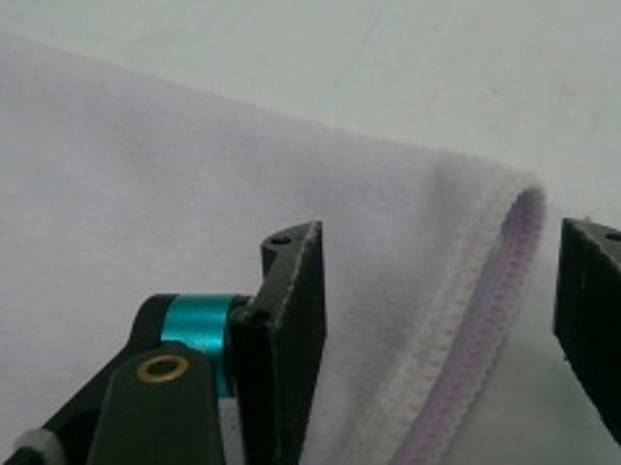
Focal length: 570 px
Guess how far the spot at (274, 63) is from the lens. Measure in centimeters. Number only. 16.4
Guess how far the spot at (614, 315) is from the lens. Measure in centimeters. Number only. 6.9
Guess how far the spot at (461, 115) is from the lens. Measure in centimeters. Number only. 13.4
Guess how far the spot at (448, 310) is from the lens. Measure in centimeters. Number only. 9.4
